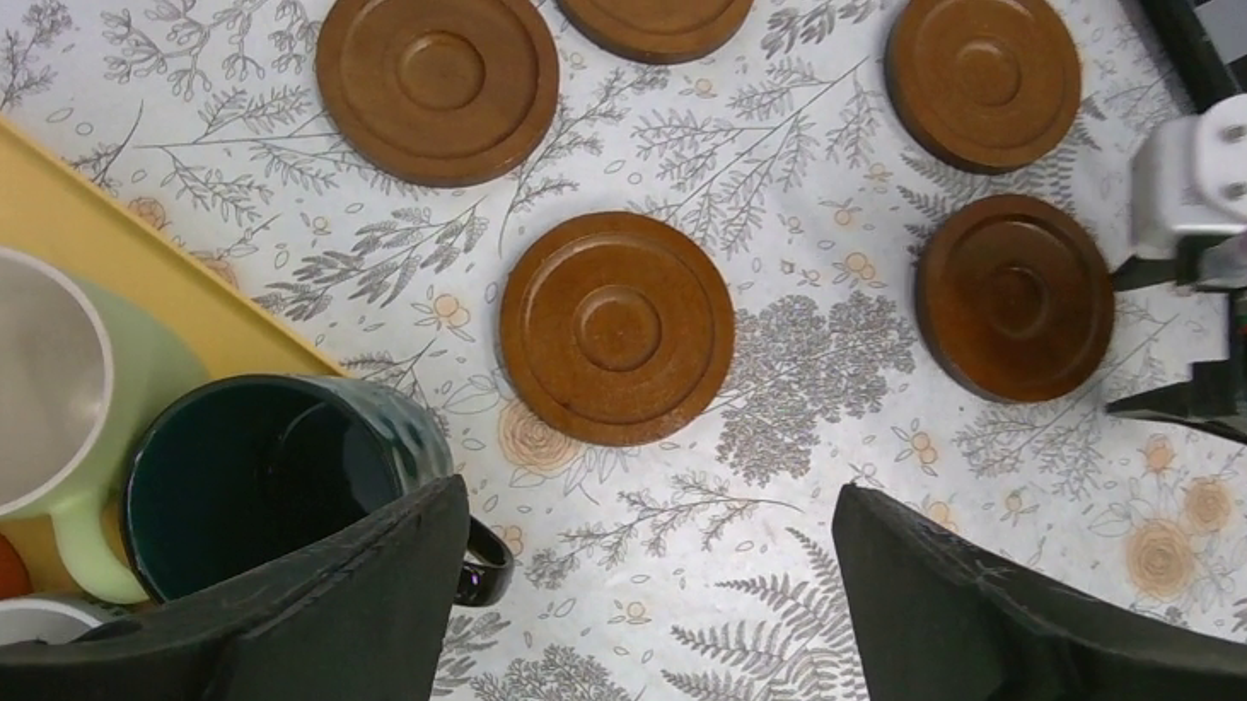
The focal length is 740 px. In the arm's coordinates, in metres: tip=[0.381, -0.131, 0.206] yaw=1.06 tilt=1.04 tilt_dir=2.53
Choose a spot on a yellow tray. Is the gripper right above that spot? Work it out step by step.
Yellow tray: at (17, 202)
Where the gripper would land: (591, 522)
Offset right in the image ≈ -0.247 m
Offset up in the image ≈ 0.134 m
Image right, in the arm's axes = (cos(yaw), sin(yaw)) = (cos(1.06), sin(1.06)) = (0.489, 0.872)
Image up, in the arm's axes = (-sin(yaw), cos(yaw)) = (-0.872, 0.489)
Move = offset right · image right + offset up · image up = -0.247 · (0.489, 0.872) + 0.134 · (-0.872, 0.489) = (-0.238, -0.150) m
Goal = tip + move = (0.381, -0.131) + (-0.238, -0.150) = (0.143, -0.281) m
Distance to move = √((-0.238)² + (-0.150)²) = 0.281 m
Lined up (within 0.02 m)? 0.281 ≥ 0.02, so no
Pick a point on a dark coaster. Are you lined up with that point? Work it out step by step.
Dark coaster: at (1012, 278)
Where the gripper would land: (591, 522)
Offset right in the image ≈ 0.216 m
Offset up in the image ≈ 0.126 m
Image right, in the arm's axes = (cos(yaw), sin(yaw)) = (cos(1.06), sin(1.06)) = (0.489, 0.872)
Image up, in the arm's axes = (-sin(yaw), cos(yaw)) = (-0.872, 0.489)
Move = offset right · image right + offset up · image up = 0.216 · (0.489, 0.872) + 0.126 · (-0.872, 0.489) = (-0.004, 0.250) m
Goal = tip + move = (0.381, -0.131) + (-0.004, 0.250) = (0.377, 0.119) m
Distance to move = √((-0.004)² + 0.250²) = 0.250 m
Lined up (within 0.02 m)? 0.250 ≥ 0.02, so no
